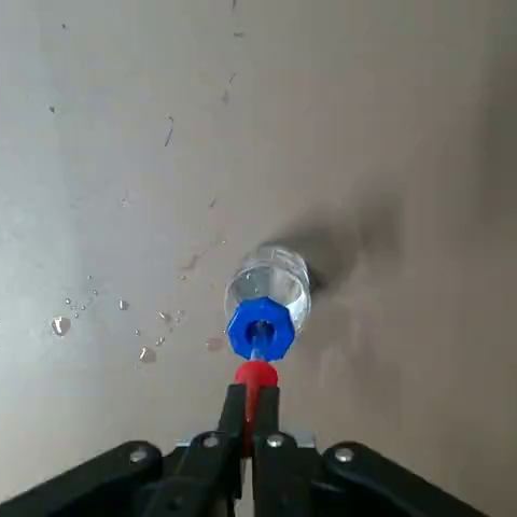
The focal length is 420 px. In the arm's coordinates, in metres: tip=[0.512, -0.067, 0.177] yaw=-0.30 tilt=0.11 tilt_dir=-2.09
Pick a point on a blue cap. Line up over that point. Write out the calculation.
Blue cap: at (257, 329)
Spot straight below the gripper: (266, 331)
Gap right in the image ≈ -0.005 m
Gap up in the image ≈ -0.001 m
Image right, in the arm's axes = (cos(yaw), sin(yaw)) = (cos(-0.30), sin(-0.30)) = (0.955, -0.296)
Image up, in the arm's axes = (-sin(yaw), cos(yaw)) = (0.296, 0.955)
Move = gap right × image right + gap up × image up = -0.005 × (0.955, -0.296) + (-0.001) × (0.296, 0.955) = (-0.005, 0.001) m
Target = tip + move = (0.512, -0.067) + (-0.005, 0.001) = (0.507, -0.066) m
Length of the move = √((-0.005)² + 0.001²) = 0.005 m
Lined up before moving (within 0.02 m)? 0.005 < 0.02, so yes
